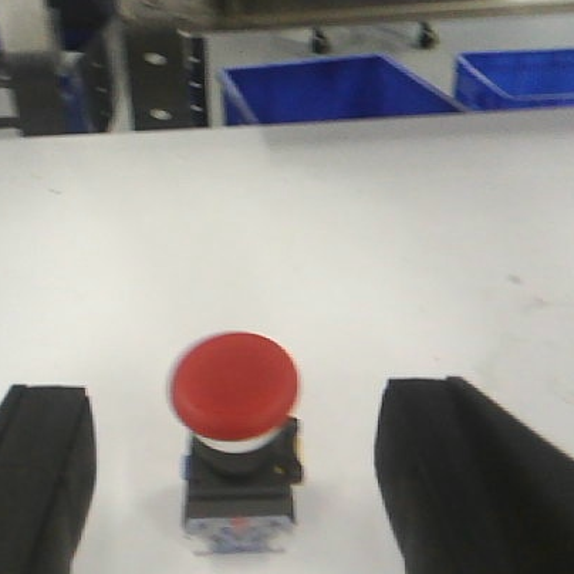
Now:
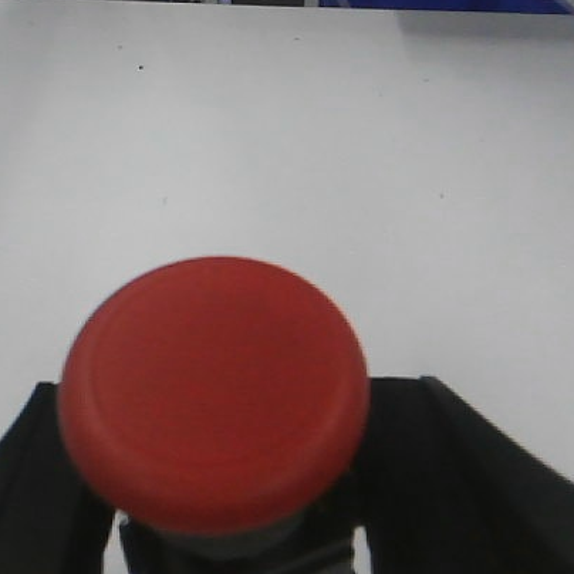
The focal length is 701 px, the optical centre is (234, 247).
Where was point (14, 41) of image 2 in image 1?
out of view
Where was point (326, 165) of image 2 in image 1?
[208, 260]
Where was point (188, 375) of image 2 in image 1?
moved
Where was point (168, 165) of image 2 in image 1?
[80, 273]
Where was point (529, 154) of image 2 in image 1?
[365, 235]
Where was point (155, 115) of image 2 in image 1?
[67, 233]
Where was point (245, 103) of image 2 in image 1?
[141, 215]
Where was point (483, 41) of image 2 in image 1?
[331, 147]
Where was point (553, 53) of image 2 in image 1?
[385, 151]
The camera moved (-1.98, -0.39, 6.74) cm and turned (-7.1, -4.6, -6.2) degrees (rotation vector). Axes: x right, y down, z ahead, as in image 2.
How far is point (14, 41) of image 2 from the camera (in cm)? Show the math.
Same point in image 1: out of view, so can't triangulate
Depth ≈ 34.8 cm
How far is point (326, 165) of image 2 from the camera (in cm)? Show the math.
Same point in image 1: (208, 260)
Lens distortion: small
Without the rotation = (208, 260) rotated by (7.1, 4.6, 6.2) degrees = (268, 173)
Disparity in x = 268 - 326 = -58 px
Pixels from centre = 268 - 234 = 34 px
Depth = (focal length * move right - pixels from centre * move ahead) / disparity = (701 * (-1.98) - 34 * 6.74) / (-58) = (-1387.98 - 229.16) / (-58) = -1617.14 / (-58) = 27.9 cm
